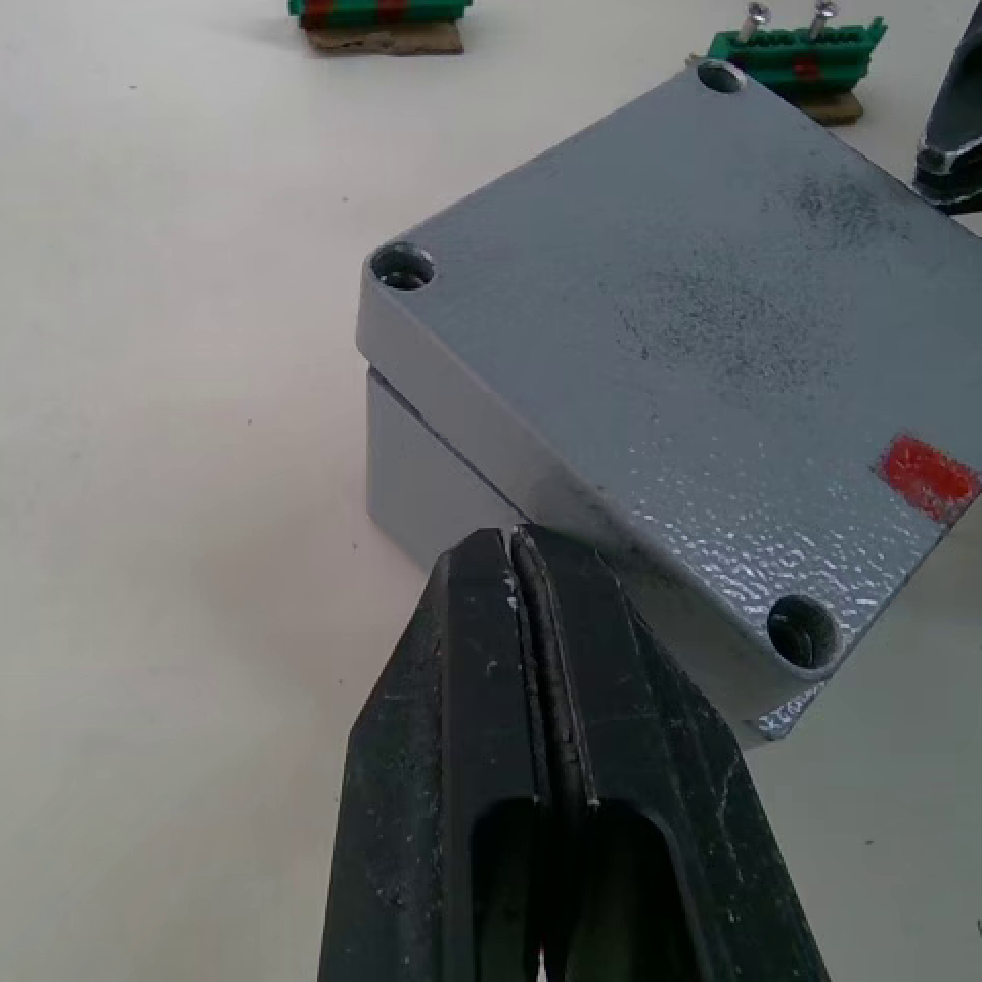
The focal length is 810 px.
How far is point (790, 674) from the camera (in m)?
0.081
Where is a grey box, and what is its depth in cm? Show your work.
Pixel: (698, 346)
Endpoints: (437, 215), (923, 555)
Apparent size = sqrt((923 - 437)^2 + (555 - 215)^2) = 593 px
Physical size: about 7.1 cm
Distance = focal length * physical size / apparent size = 810 * 7.1 / 593 = 9.7 cm
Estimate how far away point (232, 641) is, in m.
0.135
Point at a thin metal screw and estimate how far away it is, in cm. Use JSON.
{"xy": [743, 35], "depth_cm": 19.5}
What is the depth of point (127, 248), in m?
0.178
